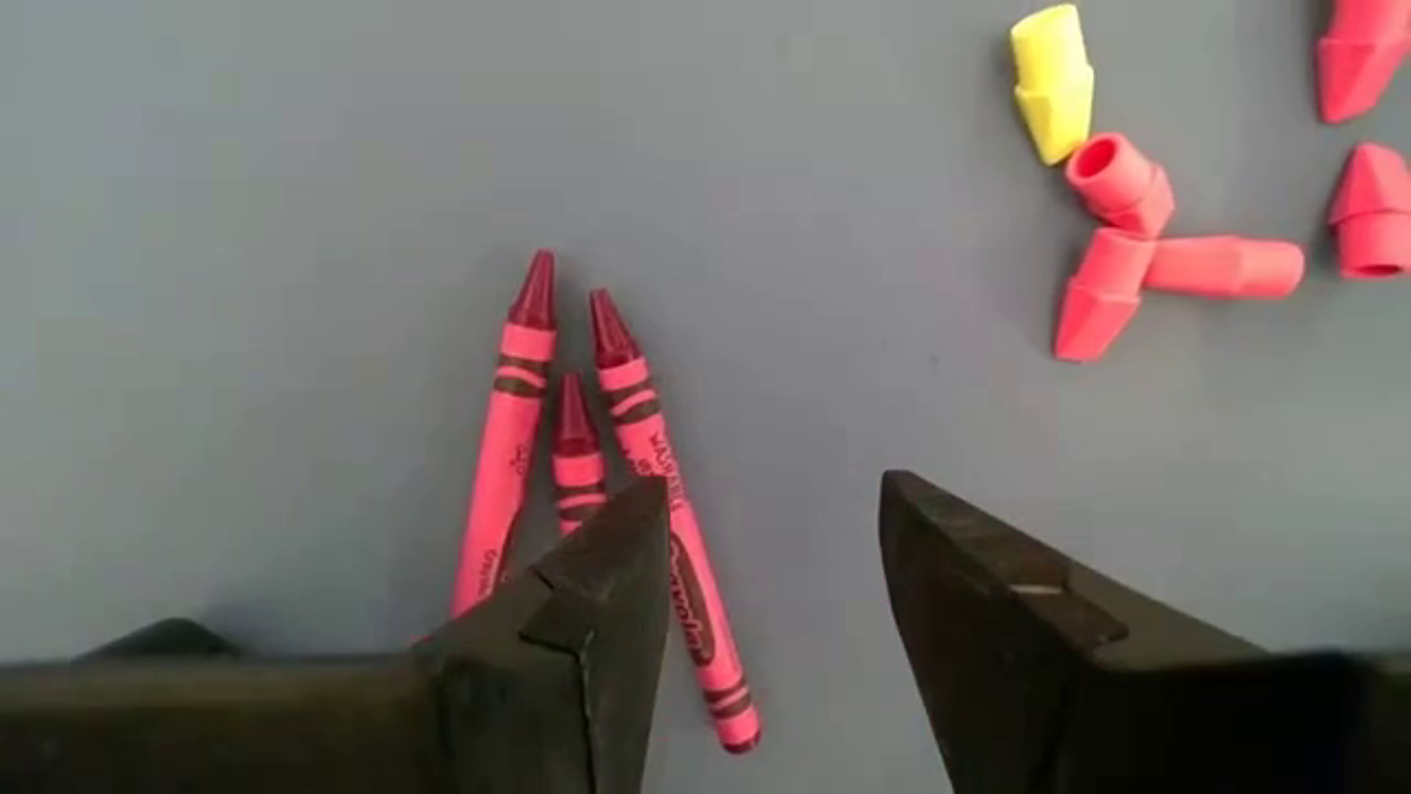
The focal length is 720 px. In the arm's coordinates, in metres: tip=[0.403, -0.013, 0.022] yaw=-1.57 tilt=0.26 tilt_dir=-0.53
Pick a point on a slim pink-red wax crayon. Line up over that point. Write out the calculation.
Slim pink-red wax crayon: pixel (625, 376)
Spot straight below the gripper: (742, 476)
Gap right in the image ≈ -0.022 m
Gap up in the image ≈ 0.019 m
Image right, in the arm's axes = (cos(yaw), sin(yaw)) = (cos(-1.57), sin(-1.57)) = (0.001, -1.000)
Image up, in the arm's axes = (-sin(yaw), cos(yaw)) = (1.000, 0.001)
Move = gap right × image right + gap up × image up = -0.022 × (0.001, -1.000) + 0.019 × (1.000, 0.001) = (0.019, 0.022) m
Goal = tip + move = (0.403, -0.013) + (0.019, 0.022) = (0.422, 0.009) m
Length of the move = √(0.019² + 0.022²) = 0.029 m
Already lined up (within 0.02 m)? 0.029 ≥ 0.02, so no
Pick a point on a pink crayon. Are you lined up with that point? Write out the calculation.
Pink crayon: pixel (580, 473)
Spot straight below the gripper: (742, 476)
Gap right in the image ≈ -0.029 m
Gap up in the image ≈ 0.003 m
Image right, in the arm's axes = (cos(yaw), sin(yaw)) = (cos(-1.57), sin(-1.57)) = (0.001, -1.000)
Image up, in the arm's axes = (-sin(yaw), cos(yaw)) = (1.000, 0.001)
Move = gap right × image right + gap up × image up = -0.029 × (0.001, -1.000) + 0.003 × (1.000, 0.001) = (0.003, 0.029) m
Goal = tip + move = (0.403, -0.013) + (0.003, 0.029) = (0.406, 0.016) m
Length of the move = √(0.003² + 0.029²) = 0.029 m
Lined up (within 0.02 m)? 0.029 ≥ 0.02, so no
